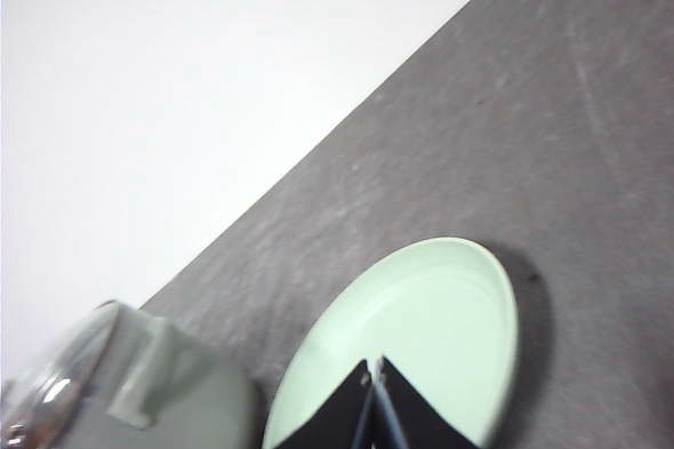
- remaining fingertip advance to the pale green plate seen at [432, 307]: 19.1 cm
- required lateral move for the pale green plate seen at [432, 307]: right
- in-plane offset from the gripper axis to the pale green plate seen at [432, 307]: right by 3.8 cm and down by 7.1 cm
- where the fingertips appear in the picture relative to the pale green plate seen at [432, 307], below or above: below
